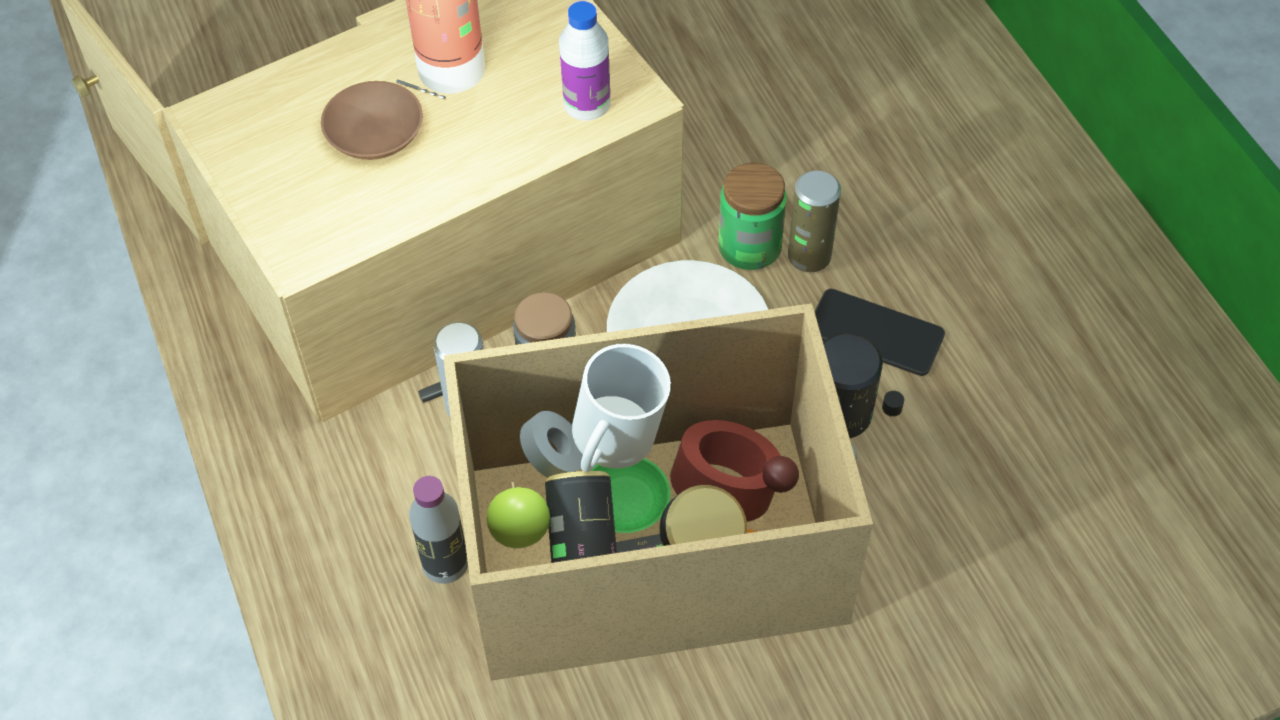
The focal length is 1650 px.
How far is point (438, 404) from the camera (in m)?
1.89
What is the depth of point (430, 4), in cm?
172.4
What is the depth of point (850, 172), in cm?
207.6
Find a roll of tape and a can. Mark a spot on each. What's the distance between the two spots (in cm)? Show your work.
Roll of tape: pixel (542, 449), depth ≈ 165.0 cm
Can: pixel (701, 516), depth ≈ 165.2 cm
Offset in the image plane ≈ 17.3 cm
Depth offset = 165.2 - 165.0 = 0.2 cm
Distance = √(offset in the image plane² + depth offset²) = √(17.3² + 0.2²) = 17.3 cm
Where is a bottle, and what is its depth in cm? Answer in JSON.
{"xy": [585, 64], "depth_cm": 173.8}
